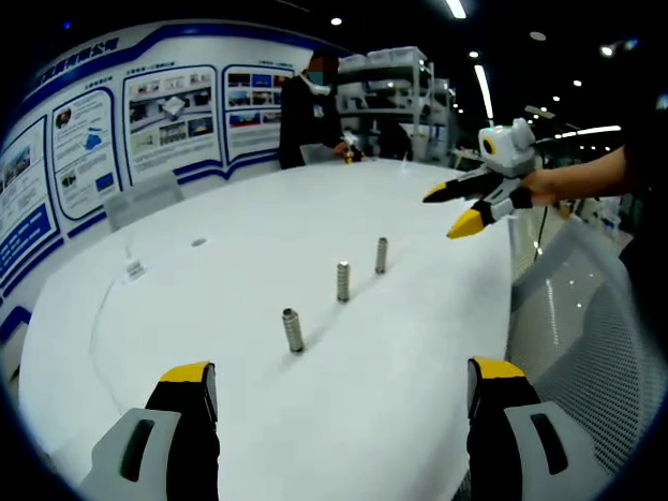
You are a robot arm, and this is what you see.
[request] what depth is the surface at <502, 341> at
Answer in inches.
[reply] 8.2 in.
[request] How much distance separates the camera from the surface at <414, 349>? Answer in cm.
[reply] 22.2 cm.
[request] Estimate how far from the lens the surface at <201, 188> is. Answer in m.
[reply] 1.896 m.
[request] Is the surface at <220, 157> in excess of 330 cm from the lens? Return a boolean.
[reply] False
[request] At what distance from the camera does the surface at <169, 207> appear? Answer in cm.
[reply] 79.4 cm.
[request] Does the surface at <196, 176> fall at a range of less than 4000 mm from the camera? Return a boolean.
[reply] True
